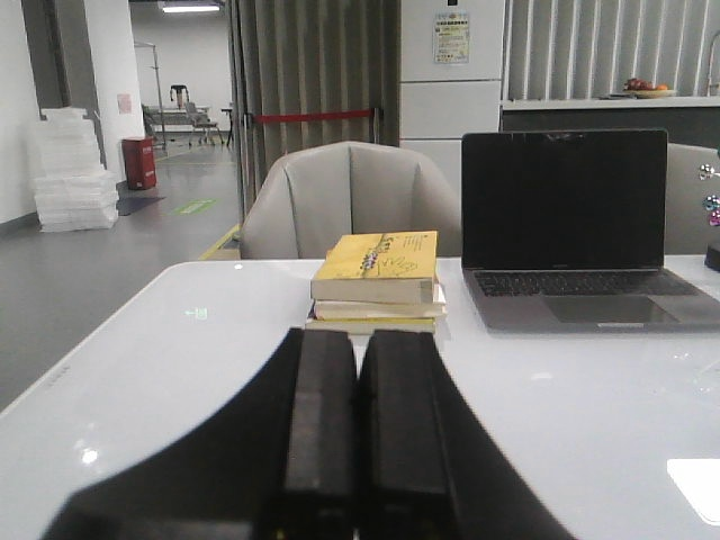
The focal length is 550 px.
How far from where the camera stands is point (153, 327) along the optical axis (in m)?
0.686

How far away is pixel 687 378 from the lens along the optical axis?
0.540 m

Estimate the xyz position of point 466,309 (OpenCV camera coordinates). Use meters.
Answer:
(0.137, 0.084, 0.719)

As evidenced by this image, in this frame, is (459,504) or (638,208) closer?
(459,504)

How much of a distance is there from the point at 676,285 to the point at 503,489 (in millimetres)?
804

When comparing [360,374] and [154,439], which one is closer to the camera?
[360,374]

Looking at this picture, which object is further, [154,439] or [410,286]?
[410,286]

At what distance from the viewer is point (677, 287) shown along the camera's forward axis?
2.480 feet

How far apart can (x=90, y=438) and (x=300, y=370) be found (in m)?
0.452

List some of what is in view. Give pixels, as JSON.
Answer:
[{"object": "silver ferris-wheel ornament", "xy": [711, 207]}]

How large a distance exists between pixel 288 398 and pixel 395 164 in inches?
45.82

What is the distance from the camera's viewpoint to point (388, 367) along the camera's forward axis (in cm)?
10.0

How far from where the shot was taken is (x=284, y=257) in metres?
1.157

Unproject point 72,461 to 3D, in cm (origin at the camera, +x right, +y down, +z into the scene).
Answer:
(-22.8, 17.1, 43.9)

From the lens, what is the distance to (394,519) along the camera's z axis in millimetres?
70

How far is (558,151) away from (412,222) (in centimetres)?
44.9

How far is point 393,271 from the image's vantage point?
66.4cm

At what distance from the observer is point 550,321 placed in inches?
25.77
